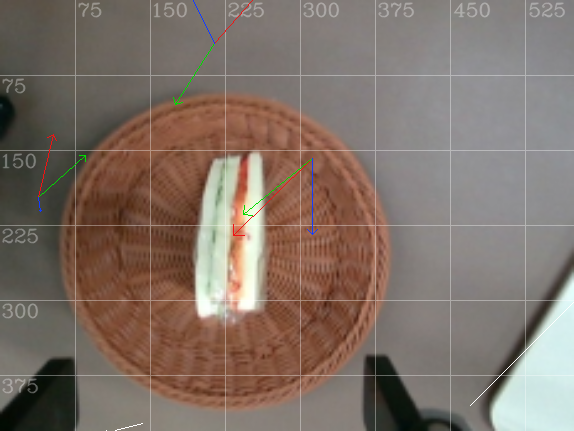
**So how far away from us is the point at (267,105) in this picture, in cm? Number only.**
41.1

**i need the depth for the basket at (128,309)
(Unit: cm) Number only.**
48.9

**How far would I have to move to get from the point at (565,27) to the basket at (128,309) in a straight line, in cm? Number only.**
49.3

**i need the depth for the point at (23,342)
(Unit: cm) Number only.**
52.0

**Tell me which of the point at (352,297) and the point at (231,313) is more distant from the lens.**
point at (352,297)

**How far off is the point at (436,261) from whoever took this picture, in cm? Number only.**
49.8

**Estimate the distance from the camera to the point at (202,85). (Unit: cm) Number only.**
46.1

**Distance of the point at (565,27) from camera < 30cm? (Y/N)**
N

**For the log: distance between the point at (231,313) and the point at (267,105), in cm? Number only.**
17.2

